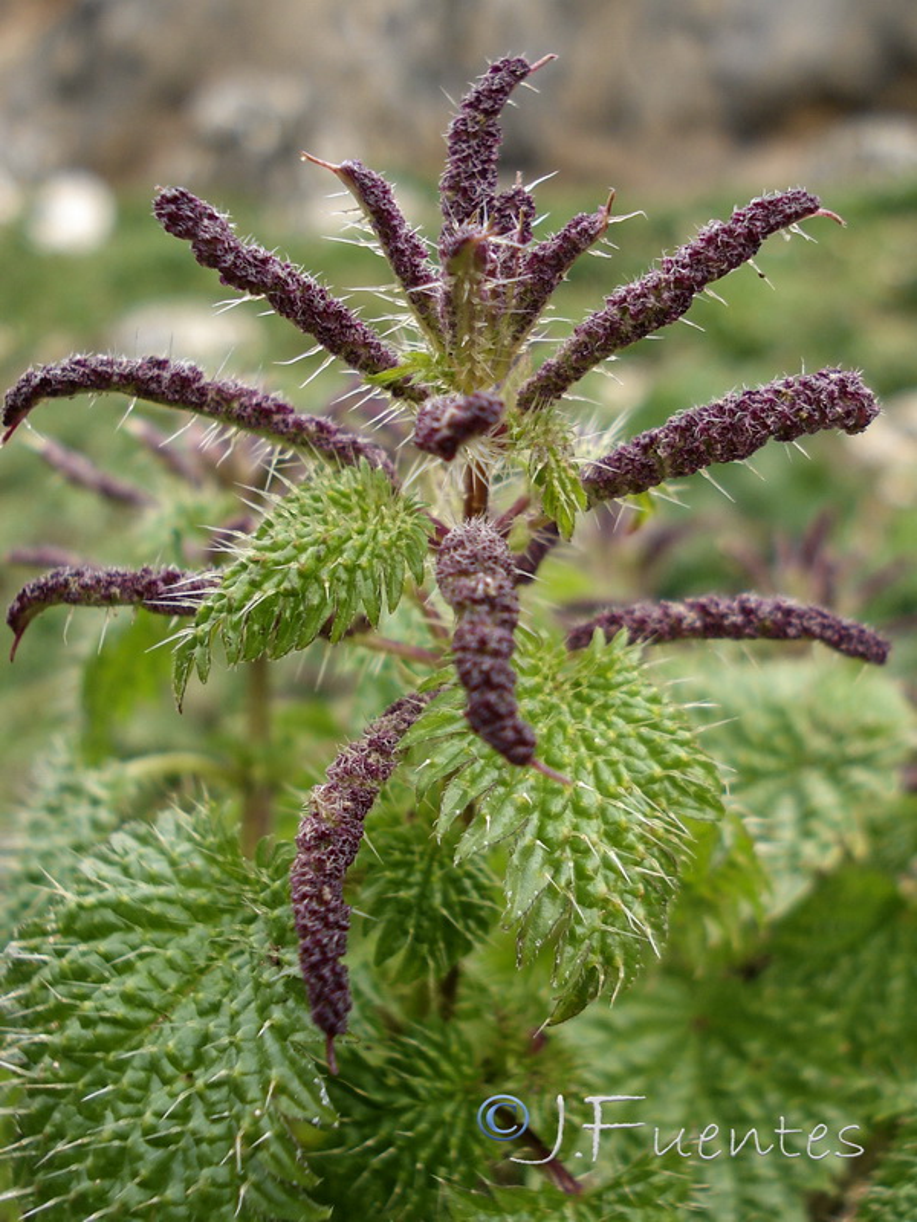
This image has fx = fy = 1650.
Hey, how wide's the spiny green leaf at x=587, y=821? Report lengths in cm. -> 3.5 cm
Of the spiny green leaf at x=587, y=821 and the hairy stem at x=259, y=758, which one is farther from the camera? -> The hairy stem
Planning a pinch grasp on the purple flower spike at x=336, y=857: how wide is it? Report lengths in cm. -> 0.5 cm
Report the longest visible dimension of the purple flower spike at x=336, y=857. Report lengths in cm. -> 3.6 cm
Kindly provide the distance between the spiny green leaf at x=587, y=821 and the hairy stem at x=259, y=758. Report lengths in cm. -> 9.3 cm
